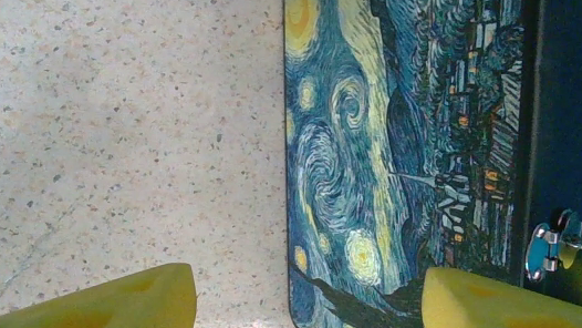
the metal latch depth value: 6.3 inches
the metal latch side relative to gripper (left/right): Right
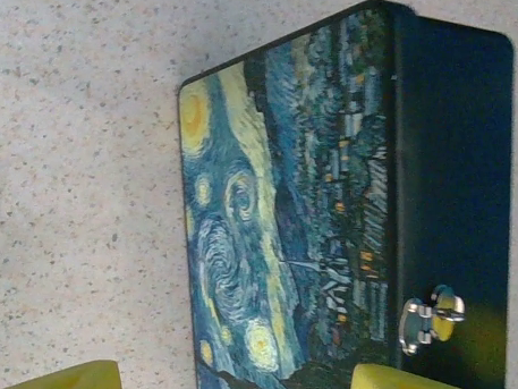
the metal latch depth value: 6.7 inches
the metal latch side relative to gripper (left/right): Right
